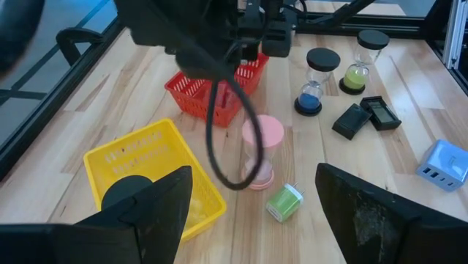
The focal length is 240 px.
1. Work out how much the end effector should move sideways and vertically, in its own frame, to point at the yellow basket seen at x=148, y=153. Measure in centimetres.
13.1 cm left, then 8.1 cm down
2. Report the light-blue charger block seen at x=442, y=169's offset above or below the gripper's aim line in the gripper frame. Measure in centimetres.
8.9 cm down
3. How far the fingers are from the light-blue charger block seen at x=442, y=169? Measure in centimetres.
About 32.1 cm
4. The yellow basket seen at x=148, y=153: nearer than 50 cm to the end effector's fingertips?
Yes
